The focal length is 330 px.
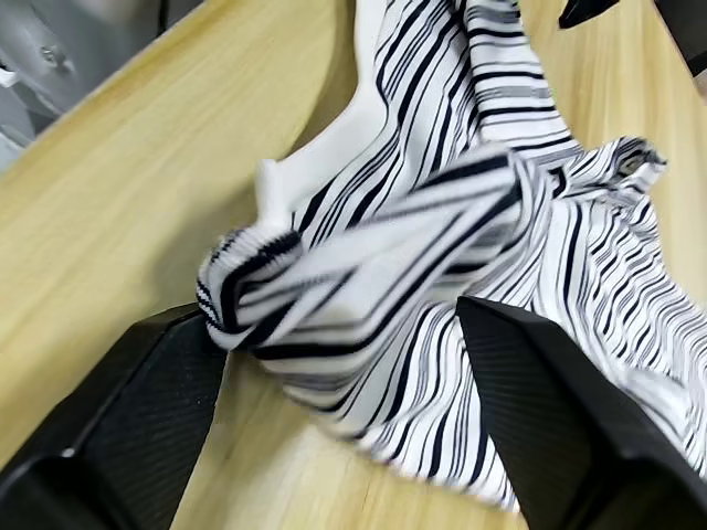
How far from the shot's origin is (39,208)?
0.077 m

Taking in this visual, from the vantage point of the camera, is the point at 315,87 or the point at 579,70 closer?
the point at 315,87

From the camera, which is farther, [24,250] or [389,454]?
[389,454]

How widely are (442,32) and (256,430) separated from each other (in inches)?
7.35

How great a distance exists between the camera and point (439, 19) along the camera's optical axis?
159 mm

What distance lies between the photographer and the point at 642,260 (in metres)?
0.228

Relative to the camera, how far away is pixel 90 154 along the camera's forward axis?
3.34 inches

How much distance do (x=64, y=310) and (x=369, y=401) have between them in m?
0.086

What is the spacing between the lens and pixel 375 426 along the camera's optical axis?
112mm

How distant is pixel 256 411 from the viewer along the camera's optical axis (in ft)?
0.308

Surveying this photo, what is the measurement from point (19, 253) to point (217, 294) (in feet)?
0.146

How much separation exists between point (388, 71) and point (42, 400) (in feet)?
0.500

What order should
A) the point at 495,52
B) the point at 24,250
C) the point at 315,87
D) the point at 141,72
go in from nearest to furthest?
the point at 24,250
the point at 141,72
the point at 315,87
the point at 495,52

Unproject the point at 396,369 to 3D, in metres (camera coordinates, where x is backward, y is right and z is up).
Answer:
(-0.118, 0.015, -0.030)

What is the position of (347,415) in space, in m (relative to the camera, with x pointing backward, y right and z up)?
(-0.107, -0.002, -0.042)

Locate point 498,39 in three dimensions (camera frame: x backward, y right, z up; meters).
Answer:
(-0.168, 0.073, 0.123)

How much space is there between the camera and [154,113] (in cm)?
9.5

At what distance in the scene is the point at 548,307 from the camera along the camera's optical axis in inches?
6.54

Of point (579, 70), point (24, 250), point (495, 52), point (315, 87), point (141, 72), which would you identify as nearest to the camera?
point (24, 250)

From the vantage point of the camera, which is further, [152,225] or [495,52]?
[495,52]

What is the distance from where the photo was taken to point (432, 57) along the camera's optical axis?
0.152 m

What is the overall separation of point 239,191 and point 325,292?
53 mm

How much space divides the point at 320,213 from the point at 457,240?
0.046m
